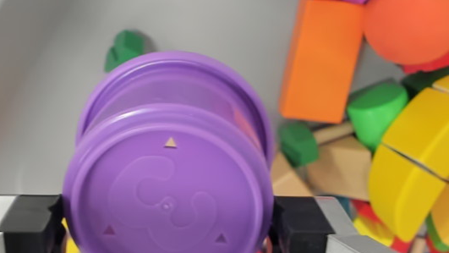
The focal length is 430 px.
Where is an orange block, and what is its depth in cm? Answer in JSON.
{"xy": [327, 34], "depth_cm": 31.3}
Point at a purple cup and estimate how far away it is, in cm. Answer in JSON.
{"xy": [167, 190], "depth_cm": 10.6}
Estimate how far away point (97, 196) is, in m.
0.108
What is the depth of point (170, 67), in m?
0.130
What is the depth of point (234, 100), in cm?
12.4
